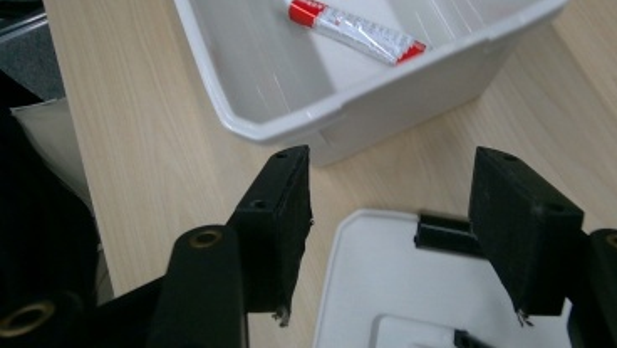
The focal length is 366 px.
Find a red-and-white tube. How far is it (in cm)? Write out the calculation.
Location: (350, 27)
Opposite edges: (344, 45), (356, 15)
Span in the image = sqrt((356 - 344)^2 + (45 - 15)^2) = 32 px
Actual span ≈ 2.5 cm
Depth = focal length * actual span / span in the image = 366 * 2.5 / 32 = 28.6 cm
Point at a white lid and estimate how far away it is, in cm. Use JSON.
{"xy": [394, 281], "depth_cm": 23.8}
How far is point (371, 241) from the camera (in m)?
0.24
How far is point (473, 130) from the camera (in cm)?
28.3
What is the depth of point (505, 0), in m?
0.23
